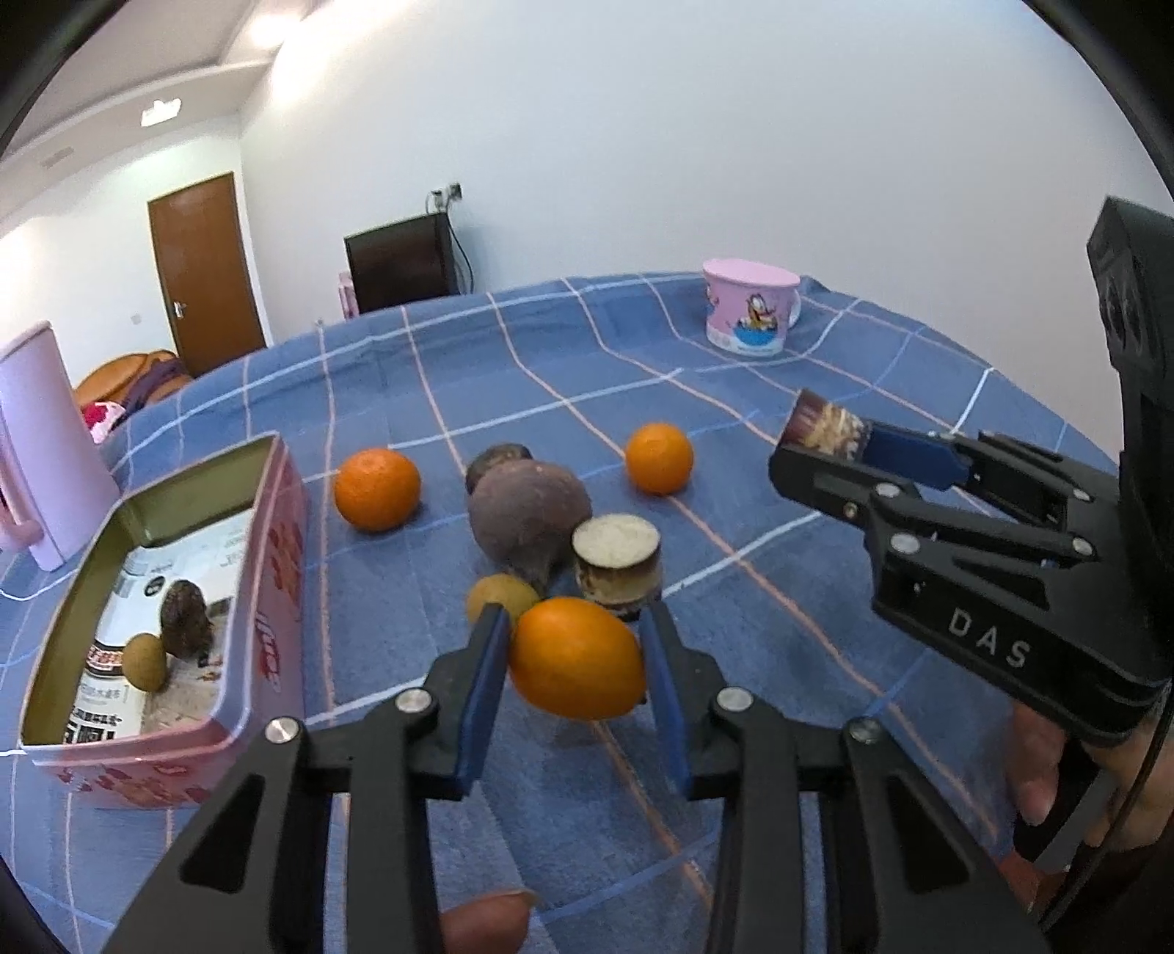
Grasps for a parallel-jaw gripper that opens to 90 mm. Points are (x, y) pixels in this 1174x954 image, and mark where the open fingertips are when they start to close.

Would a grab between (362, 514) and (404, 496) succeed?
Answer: No

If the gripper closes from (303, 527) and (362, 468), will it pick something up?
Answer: No

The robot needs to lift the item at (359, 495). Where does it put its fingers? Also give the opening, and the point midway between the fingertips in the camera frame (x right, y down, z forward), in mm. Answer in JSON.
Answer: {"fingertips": [[324, 529], [442, 481]], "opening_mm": 69, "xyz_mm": [-100, 2, 219]}

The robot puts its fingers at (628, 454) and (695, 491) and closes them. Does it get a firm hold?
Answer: Yes

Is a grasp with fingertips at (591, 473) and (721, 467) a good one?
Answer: Yes

